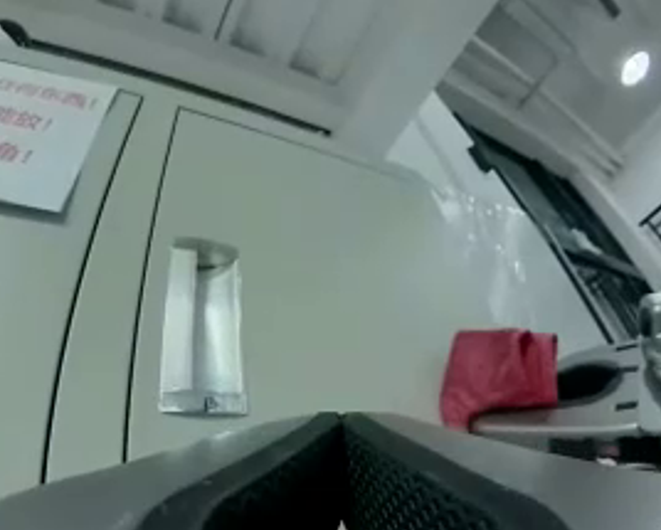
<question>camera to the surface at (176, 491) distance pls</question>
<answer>6.7 centimeters.</answer>
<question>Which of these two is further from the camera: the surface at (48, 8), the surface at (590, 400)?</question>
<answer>The surface at (48, 8).</answer>
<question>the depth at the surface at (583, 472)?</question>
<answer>6.9 centimeters.</answer>
